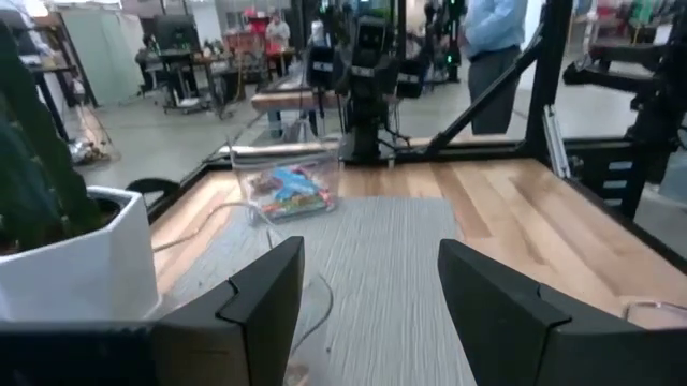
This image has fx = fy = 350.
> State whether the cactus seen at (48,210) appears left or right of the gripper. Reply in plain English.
The side of the gripper that the cactus seen at (48,210) is on is the left.
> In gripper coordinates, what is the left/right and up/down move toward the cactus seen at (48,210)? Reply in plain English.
In the gripper's own frame, pointing the fingers straight at the cactus seen at (48,210) calls for a shift of 26.9 centimeters left and 5.9 centimeters down.
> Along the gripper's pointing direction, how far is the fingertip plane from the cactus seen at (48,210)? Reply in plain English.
The approach-axis offset between the TCP and the cactus seen at (48,210) is 17.9 centimeters.
